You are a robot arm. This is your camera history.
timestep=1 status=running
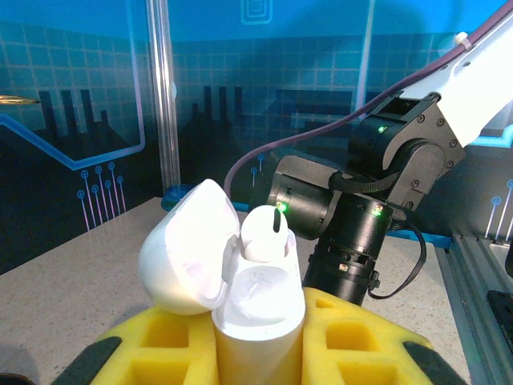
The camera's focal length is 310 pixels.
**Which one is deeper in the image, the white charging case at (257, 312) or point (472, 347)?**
point (472, 347)

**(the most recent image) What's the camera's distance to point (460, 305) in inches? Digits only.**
19.0

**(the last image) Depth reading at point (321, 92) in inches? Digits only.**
27.4

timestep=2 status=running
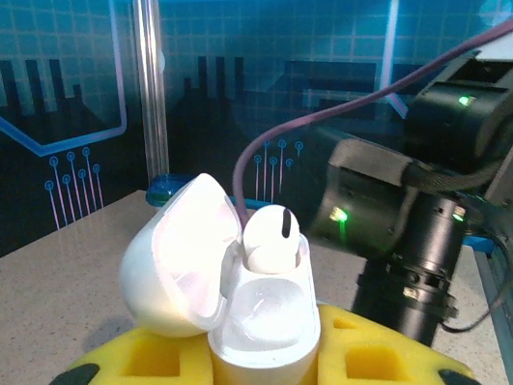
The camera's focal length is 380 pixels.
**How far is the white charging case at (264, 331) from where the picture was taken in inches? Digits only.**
2.8

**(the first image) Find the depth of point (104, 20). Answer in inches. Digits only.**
25.8

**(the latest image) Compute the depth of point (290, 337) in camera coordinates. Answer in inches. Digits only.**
2.8

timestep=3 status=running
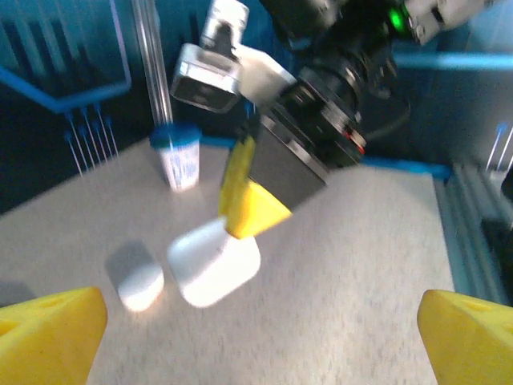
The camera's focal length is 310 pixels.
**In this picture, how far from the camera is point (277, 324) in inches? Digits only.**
13.2

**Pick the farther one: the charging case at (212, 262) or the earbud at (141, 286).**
earbud

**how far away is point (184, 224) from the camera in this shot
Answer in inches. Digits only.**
19.8

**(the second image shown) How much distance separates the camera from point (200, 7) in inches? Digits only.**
29.9

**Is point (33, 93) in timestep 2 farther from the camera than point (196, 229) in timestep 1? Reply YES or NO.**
YES

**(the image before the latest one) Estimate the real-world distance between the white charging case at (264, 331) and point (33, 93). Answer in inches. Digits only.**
26.9

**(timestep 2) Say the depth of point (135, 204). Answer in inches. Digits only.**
31.8

